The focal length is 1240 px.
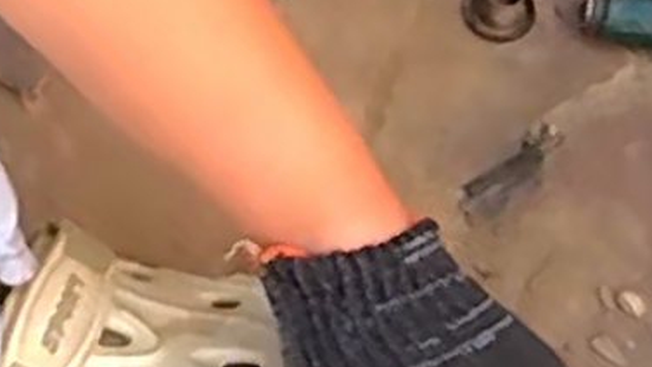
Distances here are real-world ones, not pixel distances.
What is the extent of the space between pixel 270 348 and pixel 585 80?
0.259 meters

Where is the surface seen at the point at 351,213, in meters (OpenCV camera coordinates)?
(0.007, 0.008, 0.335)

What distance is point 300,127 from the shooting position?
33.3 cm

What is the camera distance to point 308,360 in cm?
33.2

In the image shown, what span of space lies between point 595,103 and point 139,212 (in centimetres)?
22.8

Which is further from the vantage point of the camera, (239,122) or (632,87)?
(632,87)

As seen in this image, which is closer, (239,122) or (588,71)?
(239,122)

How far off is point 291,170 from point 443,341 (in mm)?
61

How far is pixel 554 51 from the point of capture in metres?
0.622

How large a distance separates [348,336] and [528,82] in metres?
0.318

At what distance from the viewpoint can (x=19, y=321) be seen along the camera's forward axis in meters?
0.415

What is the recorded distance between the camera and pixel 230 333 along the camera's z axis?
439 millimetres

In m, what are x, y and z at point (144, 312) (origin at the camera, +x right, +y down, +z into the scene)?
(-0.065, 0.046, 0.442)

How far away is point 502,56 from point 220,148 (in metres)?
0.319

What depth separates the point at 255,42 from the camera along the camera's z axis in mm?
331

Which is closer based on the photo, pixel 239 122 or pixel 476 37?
pixel 239 122

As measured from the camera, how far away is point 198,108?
327 millimetres

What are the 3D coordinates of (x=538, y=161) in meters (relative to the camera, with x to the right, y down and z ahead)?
(0.101, -0.010, 0.589)

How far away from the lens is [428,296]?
1.083 feet

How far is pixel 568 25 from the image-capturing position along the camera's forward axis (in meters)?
0.632

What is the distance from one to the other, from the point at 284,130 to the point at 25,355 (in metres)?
0.140
